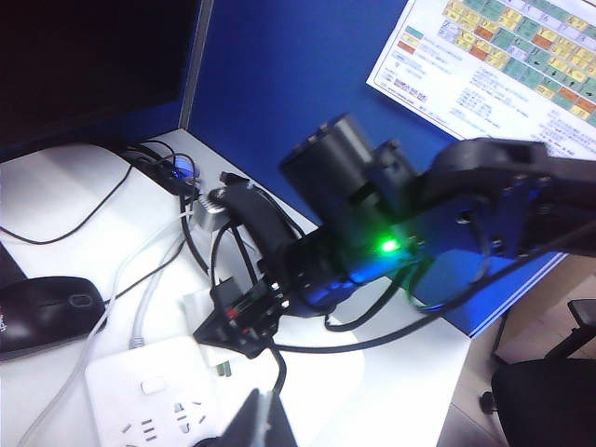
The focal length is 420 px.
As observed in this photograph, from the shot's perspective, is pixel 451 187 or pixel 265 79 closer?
pixel 451 187

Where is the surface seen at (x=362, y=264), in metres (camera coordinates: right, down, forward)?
(0.039, 0.028, 0.289)

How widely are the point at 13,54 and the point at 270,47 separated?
0.36m

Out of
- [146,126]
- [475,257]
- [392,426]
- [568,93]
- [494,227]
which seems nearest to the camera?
[494,227]

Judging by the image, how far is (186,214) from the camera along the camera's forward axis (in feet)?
1.64

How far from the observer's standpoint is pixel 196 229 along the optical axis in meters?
0.51

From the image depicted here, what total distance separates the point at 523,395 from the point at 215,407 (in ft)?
3.25

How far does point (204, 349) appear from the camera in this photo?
14.96 inches

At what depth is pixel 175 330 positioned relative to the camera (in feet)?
1.35

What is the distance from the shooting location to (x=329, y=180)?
265mm

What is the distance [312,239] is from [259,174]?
40.5 cm

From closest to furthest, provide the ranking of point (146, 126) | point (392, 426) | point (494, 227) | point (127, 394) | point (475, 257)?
point (494, 227) < point (127, 394) < point (392, 426) < point (475, 257) < point (146, 126)

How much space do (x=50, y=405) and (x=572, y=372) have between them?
1.21 metres

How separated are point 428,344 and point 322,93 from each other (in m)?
0.37

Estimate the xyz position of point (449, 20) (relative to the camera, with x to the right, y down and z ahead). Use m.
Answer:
(0.149, -0.212, 0.443)

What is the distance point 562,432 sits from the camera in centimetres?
95.9

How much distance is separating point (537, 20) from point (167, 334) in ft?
1.52

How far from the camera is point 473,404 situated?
1.53 m

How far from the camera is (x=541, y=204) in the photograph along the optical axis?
0.23m

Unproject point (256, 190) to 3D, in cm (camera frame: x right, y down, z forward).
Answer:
(-4.2, -2.9, 35.6)

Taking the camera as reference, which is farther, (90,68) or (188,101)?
(188,101)

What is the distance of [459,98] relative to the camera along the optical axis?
47.4 cm

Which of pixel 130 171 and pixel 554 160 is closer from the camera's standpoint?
pixel 554 160
